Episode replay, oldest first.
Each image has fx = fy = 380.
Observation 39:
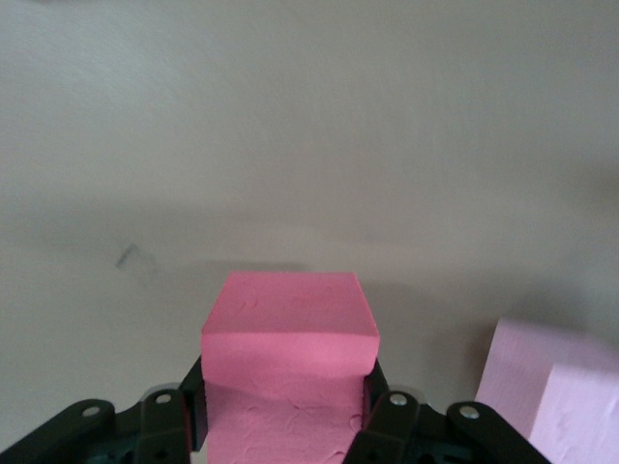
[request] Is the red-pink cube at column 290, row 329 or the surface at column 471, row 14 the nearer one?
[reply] The red-pink cube at column 290, row 329.
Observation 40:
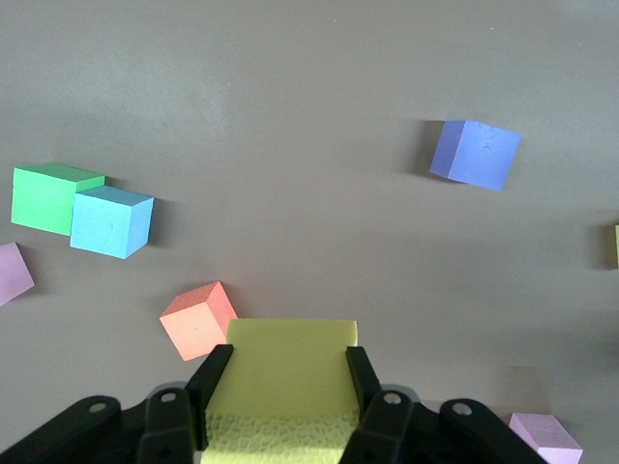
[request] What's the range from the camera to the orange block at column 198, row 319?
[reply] 423 mm.
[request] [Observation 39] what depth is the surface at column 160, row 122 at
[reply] 224 mm.
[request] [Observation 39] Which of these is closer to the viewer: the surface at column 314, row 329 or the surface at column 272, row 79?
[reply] The surface at column 314, row 329.
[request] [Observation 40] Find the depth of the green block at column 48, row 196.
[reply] 382 mm.
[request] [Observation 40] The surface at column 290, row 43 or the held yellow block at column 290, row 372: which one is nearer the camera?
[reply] The held yellow block at column 290, row 372.
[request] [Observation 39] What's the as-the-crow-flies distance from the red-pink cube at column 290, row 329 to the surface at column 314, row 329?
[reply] 9 mm.
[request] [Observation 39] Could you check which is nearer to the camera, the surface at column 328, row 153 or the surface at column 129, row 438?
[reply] The surface at column 129, row 438.
